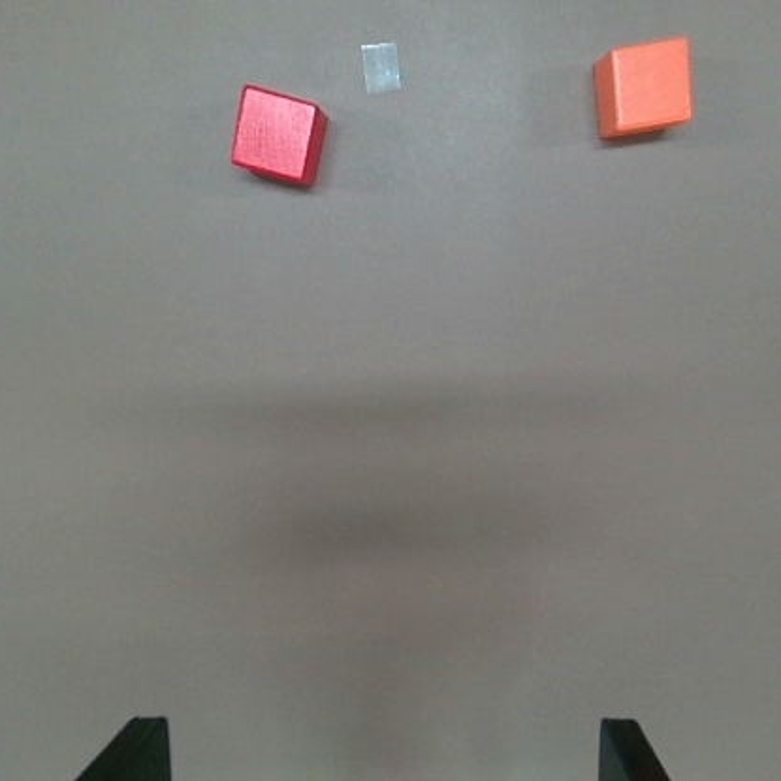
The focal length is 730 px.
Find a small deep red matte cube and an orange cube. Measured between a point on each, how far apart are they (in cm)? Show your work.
Small deep red matte cube: at (279, 127), depth: about 47.0 cm
Orange cube: at (642, 79), depth: about 46.5 cm
Gap in the image plane: about 23.6 cm
Depth gap = 47.0 - 46.5 = 0.5 cm
Total distance = sqrt(gap in the image plane^2 + depth gap^2) = sqrt(23.6^2 + 0.5^2) = 23.6 cm
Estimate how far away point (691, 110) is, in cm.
51.5
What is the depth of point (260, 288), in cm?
54.5
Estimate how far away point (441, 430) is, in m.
0.581
